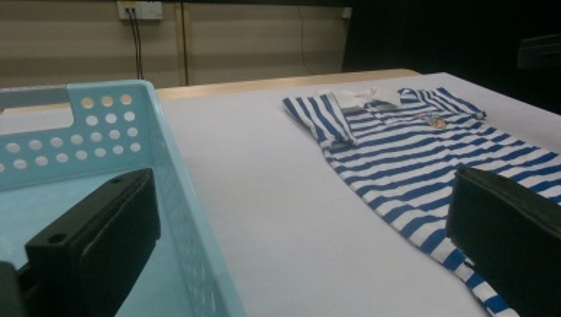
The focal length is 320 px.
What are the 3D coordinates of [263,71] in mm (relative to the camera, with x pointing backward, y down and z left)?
(-1670, -461, 94)

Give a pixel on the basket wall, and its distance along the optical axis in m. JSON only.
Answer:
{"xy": [110, 125], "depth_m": 0.271}

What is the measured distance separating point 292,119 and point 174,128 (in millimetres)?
151

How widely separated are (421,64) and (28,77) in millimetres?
1583

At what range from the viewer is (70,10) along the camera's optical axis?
1144mm

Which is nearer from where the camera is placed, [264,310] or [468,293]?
[264,310]

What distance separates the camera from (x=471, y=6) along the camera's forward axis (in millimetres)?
1125

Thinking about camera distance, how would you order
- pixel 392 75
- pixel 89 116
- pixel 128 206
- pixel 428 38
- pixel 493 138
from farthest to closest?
pixel 428 38, pixel 392 75, pixel 493 138, pixel 89 116, pixel 128 206

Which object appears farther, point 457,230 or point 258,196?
point 258,196

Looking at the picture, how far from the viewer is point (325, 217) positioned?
268mm

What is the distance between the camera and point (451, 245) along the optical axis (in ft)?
0.772

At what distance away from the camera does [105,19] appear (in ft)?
3.975

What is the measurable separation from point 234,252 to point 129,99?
0.524 ft

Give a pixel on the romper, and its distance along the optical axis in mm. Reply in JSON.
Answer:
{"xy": [415, 152], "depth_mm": 374}

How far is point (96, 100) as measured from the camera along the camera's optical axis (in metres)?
0.258

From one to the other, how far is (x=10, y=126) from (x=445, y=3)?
139.6 centimetres

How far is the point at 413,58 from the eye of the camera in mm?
1399

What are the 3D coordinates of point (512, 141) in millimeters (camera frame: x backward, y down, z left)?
(-422, -23, -306)

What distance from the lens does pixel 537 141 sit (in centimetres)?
43.4
